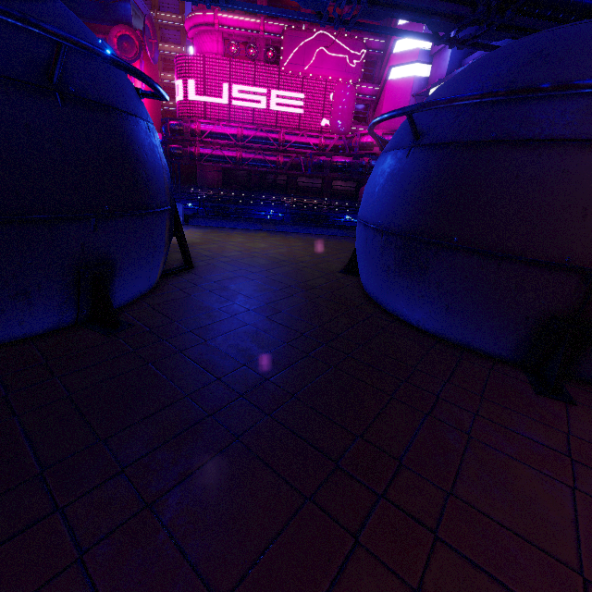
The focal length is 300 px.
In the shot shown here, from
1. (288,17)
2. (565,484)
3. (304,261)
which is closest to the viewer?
(565,484)

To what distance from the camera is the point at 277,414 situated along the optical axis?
3.28m

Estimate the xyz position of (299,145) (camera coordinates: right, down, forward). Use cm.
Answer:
(40, -1879, 3700)

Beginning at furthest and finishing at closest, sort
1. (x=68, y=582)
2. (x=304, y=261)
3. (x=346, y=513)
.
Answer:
(x=304, y=261)
(x=346, y=513)
(x=68, y=582)

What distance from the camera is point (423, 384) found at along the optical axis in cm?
405

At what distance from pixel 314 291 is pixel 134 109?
490 cm

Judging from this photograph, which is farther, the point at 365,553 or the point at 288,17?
the point at 288,17

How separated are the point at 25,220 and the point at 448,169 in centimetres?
585

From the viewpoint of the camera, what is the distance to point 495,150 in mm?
4203

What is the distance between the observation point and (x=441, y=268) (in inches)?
191

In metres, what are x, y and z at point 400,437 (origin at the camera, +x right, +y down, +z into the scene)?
(1.10, 1.50, 3.13)

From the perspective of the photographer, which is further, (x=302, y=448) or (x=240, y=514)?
(x=302, y=448)

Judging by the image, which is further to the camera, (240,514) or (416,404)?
(416,404)

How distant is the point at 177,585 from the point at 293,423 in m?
1.58

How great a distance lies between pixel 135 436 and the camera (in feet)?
9.36

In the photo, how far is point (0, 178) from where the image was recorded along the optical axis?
3.32 meters

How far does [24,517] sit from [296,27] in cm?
4469

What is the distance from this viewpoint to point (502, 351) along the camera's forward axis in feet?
15.6

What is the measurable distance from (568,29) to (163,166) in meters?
6.94

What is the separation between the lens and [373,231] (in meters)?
6.18

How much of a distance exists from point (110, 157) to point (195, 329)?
285 centimetres

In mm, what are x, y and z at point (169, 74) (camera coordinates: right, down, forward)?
(-24647, -43246, 57781)

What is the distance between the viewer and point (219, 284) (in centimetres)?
704
